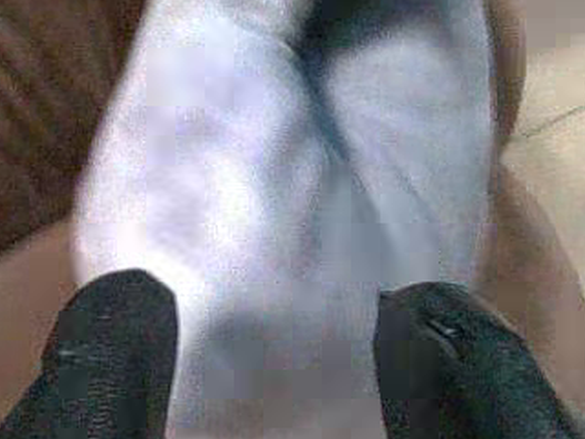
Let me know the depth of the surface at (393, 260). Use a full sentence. The estimated depth of the surface at (393, 260) from the camera is 27.2 cm.
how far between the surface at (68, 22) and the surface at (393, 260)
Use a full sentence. The Euclidean distance from the surface at (68, 22) to the surface at (393, 260) measures 42.1 cm.
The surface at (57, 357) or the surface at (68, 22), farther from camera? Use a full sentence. Between the surface at (68, 22) and the surface at (57, 357), the one that lies farther from the camera is the surface at (68, 22).
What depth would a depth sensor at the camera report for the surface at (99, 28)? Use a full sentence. The estimated depth of the surface at (99, 28) from the camera is 59.8 cm.
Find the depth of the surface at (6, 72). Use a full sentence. The z-distance from the camera to the surface at (6, 72) is 59.2 cm.
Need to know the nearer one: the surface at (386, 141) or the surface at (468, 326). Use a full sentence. Weighing the surface at (386, 141) against the surface at (468, 326) for camera distance, the nearer is the surface at (468, 326).
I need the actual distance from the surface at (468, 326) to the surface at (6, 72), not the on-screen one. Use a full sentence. Between the surface at (468, 326) and the surface at (6, 72), the distance is 58.4 cm.
